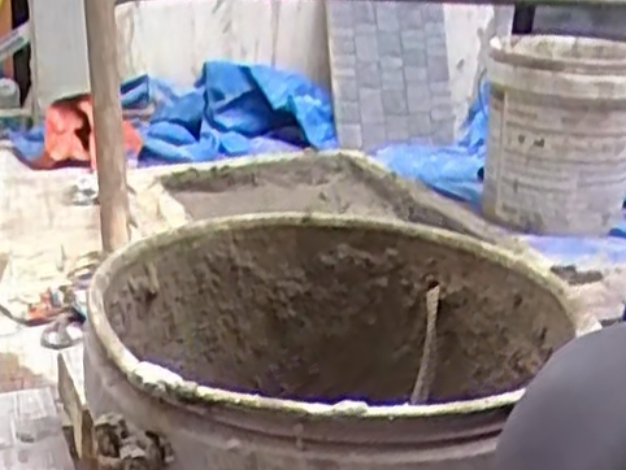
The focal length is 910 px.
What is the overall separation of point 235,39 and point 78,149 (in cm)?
47.4

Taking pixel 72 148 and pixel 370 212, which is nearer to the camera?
pixel 370 212

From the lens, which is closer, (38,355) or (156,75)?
(38,355)

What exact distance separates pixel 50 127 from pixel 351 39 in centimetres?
71.4

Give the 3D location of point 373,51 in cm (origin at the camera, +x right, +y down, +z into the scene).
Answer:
(14.1, -42.9, 215.4)

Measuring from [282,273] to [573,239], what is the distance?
1.028 m

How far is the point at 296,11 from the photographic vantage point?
220.0 cm

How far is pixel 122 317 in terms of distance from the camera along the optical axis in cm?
60.4

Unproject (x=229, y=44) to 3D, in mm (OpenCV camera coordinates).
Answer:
(-207, -471, 2272)

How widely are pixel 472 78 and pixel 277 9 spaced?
0.541 metres

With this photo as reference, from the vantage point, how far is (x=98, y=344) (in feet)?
1.611

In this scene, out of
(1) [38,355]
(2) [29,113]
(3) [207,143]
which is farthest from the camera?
(2) [29,113]

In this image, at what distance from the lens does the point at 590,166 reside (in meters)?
1.617

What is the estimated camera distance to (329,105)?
2249 millimetres

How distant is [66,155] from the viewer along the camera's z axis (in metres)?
2.171

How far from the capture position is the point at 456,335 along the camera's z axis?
2.255ft

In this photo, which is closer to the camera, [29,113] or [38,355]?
[38,355]

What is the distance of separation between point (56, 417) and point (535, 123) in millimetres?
992

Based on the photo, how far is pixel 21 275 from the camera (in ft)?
4.480

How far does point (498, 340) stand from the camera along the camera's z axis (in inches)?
25.90

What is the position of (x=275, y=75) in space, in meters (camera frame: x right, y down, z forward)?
(-0.089, -0.383, 2.211)

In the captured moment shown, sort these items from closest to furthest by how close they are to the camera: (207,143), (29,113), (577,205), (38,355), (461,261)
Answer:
1. (461,261)
2. (38,355)
3. (577,205)
4. (207,143)
5. (29,113)

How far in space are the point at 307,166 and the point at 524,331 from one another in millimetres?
1216
